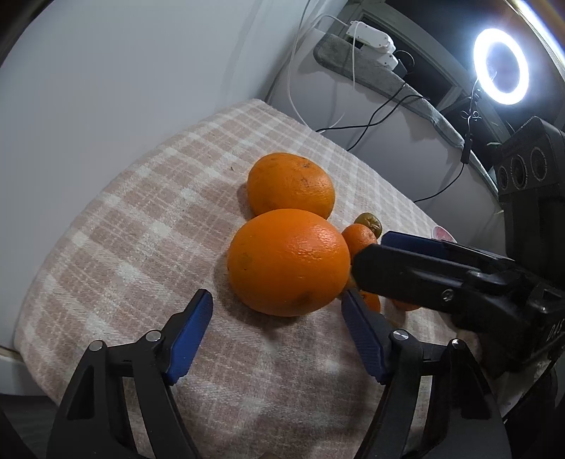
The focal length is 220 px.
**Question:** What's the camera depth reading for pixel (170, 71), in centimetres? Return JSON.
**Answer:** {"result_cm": 12.4}

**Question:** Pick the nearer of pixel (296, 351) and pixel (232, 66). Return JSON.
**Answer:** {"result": "pixel (296, 351)"}

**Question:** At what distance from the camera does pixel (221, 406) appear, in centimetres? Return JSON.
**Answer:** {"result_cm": 8.9}

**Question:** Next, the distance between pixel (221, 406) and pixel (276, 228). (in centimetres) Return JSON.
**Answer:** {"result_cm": 10.3}

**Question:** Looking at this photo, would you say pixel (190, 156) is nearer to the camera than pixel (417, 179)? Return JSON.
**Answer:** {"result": true}

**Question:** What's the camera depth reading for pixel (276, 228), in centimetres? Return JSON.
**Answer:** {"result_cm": 10.8}

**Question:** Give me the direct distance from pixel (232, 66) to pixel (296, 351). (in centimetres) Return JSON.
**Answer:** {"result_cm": 31.3}

